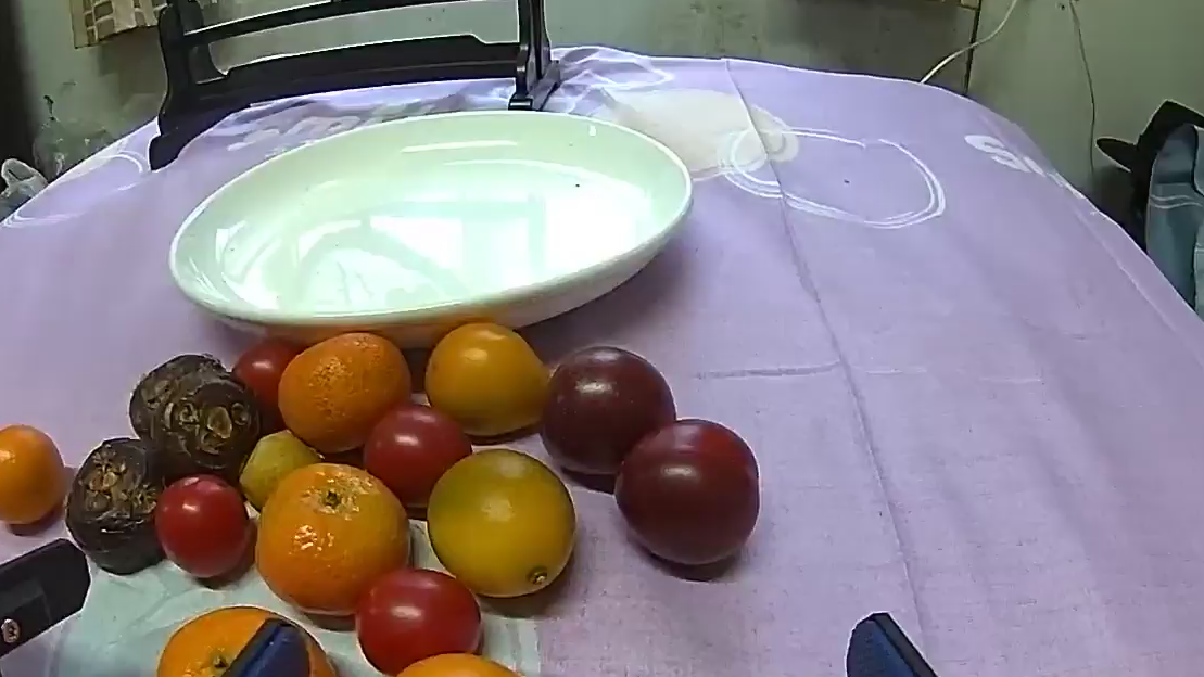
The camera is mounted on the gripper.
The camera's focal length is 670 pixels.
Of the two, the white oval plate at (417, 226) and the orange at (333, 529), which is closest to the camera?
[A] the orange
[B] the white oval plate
A
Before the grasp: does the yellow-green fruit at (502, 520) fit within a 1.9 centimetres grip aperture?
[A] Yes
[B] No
B
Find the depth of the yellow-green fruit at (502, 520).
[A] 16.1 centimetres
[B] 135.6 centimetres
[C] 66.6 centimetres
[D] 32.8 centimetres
A
